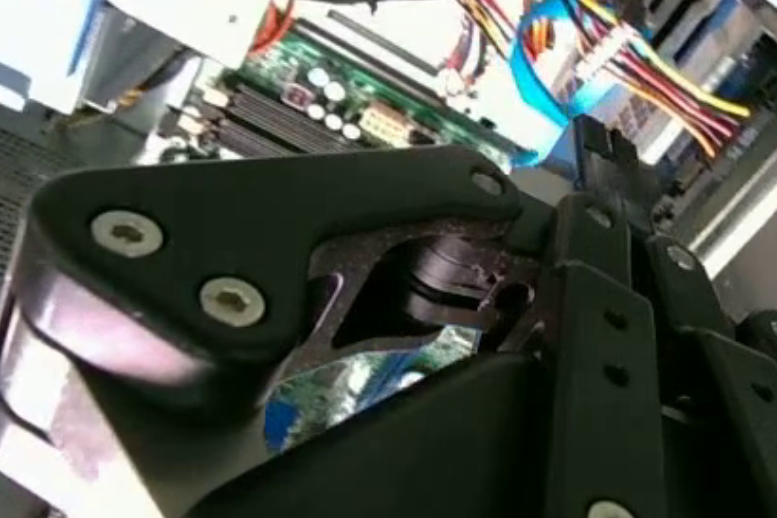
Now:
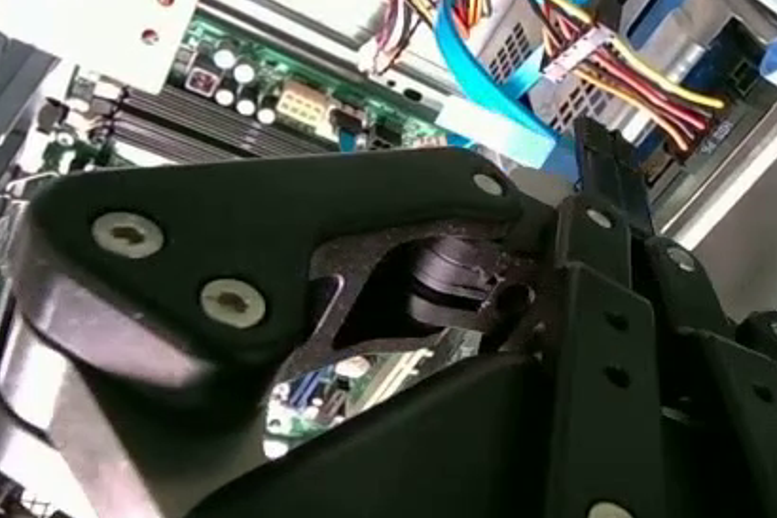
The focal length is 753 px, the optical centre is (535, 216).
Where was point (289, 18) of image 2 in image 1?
[379, 44]
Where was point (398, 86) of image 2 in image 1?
[474, 114]
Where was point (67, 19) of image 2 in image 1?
[170, 0]
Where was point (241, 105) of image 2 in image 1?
[330, 120]
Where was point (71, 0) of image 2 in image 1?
out of view
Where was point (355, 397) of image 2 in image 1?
hidden
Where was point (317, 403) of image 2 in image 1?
hidden
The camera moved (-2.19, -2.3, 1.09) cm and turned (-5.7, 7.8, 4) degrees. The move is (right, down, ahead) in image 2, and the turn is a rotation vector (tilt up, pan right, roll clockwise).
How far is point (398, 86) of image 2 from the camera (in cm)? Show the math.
In image 1: (474, 114)
Lens distortion: small
With the camera's turn undone = (474, 114) rotated by (5.7, -7.8, -4) degrees = (357, 42)
Disparity in y = 42 - 86 = -44 px
Pixels from centre = 42 - 216 = -174 px
Depth = (focal length * move down - pixels from centre * move ahead) / disparity = (753 * (-2.3) - (-174) * 1.09) / (-44) = (-1731.9 - (-189.66)) / (-44) = -1542.24 / (-44) = 35.1 cm
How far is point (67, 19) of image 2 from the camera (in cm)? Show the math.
In image 1: (170, 0)
Lens distortion: small
With the camera's turn undone = (170, 0) rotated by (5.7, -7.8, -4) degrees = (-2, -73)
Disparity in y = -73 - 19 = -92 px
Pixels from centre = -73 - 216 = -289 px
Depth = (focal length * move down - pixels from centre * move ahead) / disparity = (753 * (-2.3) - (-289) * 1.09) / (-92) = (-1731.9 - (-315.01)) / (-92) = -1416.89 / (-92) = 15.4 cm
